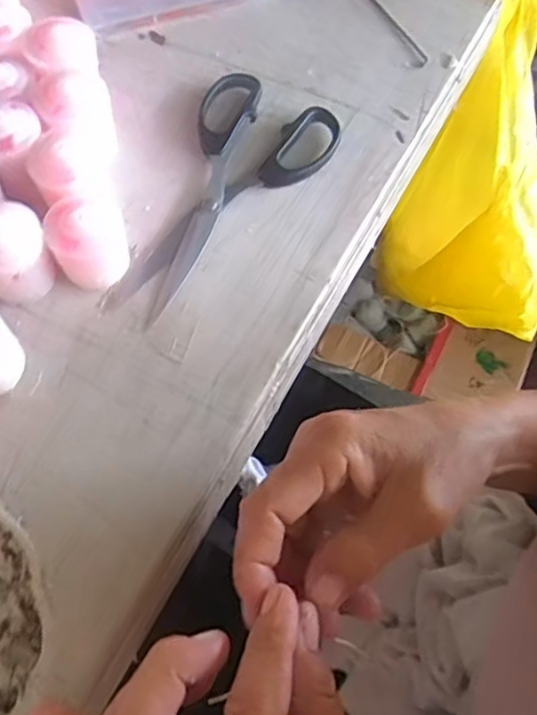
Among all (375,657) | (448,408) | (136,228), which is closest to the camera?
(448,408)

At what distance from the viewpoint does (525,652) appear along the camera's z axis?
32.2 cm

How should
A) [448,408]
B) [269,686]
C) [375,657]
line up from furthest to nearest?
1. [375,657]
2. [448,408]
3. [269,686]

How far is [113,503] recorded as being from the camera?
0.298 metres

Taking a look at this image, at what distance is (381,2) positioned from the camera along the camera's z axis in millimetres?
436

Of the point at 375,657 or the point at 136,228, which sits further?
the point at 375,657

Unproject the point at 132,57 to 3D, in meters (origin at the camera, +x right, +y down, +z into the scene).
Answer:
(-0.087, -0.191, 0.404)

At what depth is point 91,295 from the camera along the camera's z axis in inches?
13.13

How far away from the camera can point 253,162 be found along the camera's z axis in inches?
14.47

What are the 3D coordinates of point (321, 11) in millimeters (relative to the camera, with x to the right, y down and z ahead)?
(36, -234, 430)

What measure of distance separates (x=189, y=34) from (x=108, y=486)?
11.56 inches

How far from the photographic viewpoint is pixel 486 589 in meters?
0.360

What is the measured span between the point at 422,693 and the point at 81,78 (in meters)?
0.386

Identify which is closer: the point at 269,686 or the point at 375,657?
the point at 269,686

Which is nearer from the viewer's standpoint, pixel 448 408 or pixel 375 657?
pixel 448 408

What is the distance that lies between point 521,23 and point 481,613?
1.361ft

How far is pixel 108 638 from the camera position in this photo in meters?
0.280

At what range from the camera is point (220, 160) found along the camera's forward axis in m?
0.367

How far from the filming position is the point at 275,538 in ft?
0.801

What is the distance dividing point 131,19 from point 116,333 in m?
0.227

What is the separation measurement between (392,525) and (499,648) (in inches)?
5.52

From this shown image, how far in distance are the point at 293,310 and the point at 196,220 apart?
0.246 ft

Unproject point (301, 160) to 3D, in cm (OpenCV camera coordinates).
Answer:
(1.9, -11.4, 37.1)
